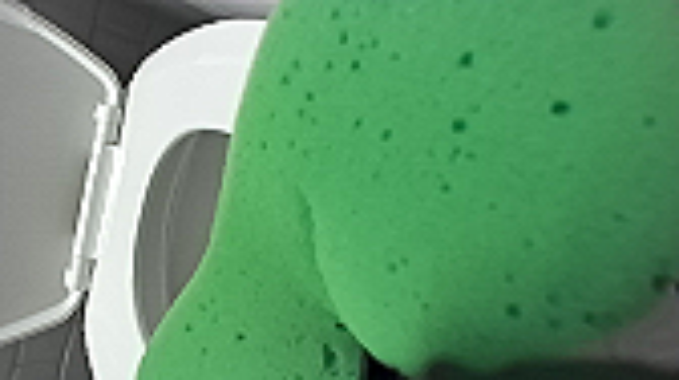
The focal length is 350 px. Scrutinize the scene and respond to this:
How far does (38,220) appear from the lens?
0.368 meters

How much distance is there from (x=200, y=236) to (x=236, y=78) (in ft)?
0.681

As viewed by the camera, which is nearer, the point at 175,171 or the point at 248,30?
the point at 248,30

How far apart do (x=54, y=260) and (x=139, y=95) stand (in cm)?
20.7

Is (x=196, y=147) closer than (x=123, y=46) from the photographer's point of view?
Yes

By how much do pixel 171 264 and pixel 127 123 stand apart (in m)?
0.159

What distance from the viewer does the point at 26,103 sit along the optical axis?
0.344m

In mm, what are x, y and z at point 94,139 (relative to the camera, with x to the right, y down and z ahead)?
(-254, -58, 379)

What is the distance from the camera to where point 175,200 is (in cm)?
37.8

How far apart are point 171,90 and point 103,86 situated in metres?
0.112

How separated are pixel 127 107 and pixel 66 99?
0.194ft

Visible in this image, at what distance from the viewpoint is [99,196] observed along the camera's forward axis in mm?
375

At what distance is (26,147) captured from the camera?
35.1cm

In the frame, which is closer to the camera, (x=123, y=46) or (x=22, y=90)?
(x=22, y=90)

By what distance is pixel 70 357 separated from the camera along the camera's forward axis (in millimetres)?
722

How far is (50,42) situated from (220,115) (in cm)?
21.1

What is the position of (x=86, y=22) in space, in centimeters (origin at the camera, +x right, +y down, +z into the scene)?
(-42.7, -30.0, 61.5)

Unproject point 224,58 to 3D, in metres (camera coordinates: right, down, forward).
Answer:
(-0.085, -0.109, 0.284)

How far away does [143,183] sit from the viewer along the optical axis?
1.150ft

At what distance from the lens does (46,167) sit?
1.193 ft

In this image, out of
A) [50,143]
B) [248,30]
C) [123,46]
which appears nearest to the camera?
[248,30]

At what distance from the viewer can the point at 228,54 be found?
28.2cm

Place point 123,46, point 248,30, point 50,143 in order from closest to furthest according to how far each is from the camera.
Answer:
point 248,30 < point 50,143 < point 123,46
